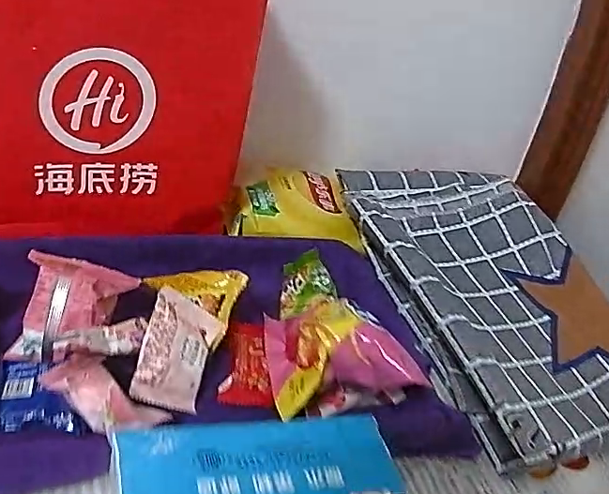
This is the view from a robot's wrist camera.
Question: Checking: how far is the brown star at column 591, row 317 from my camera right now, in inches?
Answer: 21.5 inches

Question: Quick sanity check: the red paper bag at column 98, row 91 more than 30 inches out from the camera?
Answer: no

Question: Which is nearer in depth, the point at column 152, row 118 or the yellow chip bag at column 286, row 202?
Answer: the point at column 152, row 118

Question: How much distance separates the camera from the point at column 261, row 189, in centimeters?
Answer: 54.4 centimeters

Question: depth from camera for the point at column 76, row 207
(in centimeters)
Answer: 43.1 centimeters

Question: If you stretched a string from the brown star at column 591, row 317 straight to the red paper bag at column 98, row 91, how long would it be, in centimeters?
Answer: 50.2 centimeters

